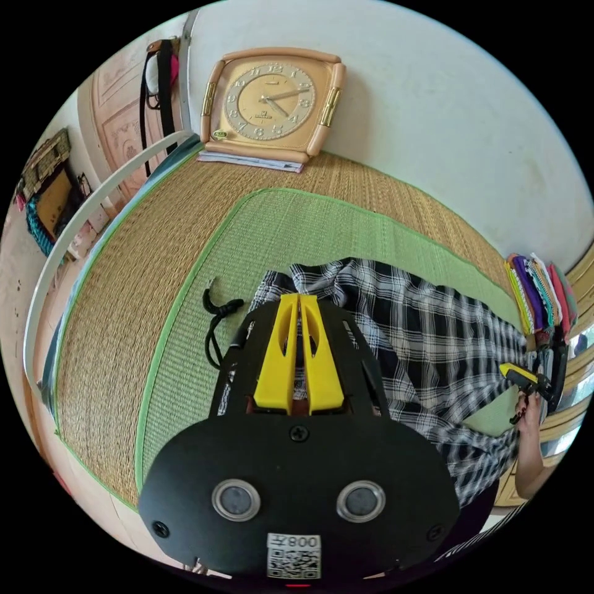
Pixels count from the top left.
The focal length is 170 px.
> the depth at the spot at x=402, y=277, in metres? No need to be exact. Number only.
0.26
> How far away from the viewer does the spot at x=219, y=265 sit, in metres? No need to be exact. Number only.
0.22
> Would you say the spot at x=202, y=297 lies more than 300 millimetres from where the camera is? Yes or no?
no
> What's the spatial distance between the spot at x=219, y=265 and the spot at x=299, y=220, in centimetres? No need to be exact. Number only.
15
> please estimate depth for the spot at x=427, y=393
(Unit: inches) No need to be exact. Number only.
8
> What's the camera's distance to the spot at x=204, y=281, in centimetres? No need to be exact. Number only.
21
